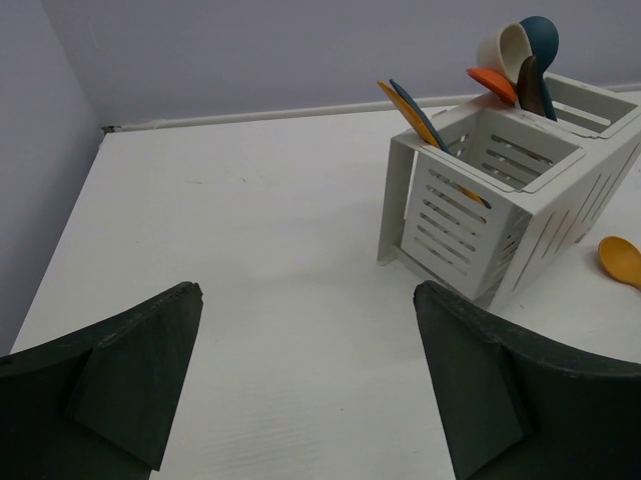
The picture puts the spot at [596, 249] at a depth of 37 cm.
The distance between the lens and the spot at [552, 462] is 7 cm.
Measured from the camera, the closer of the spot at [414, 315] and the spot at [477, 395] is the spot at [477, 395].
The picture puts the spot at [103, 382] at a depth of 8 cm.
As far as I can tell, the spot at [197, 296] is 15 cm from the camera.
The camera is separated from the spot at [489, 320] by 10 cm.
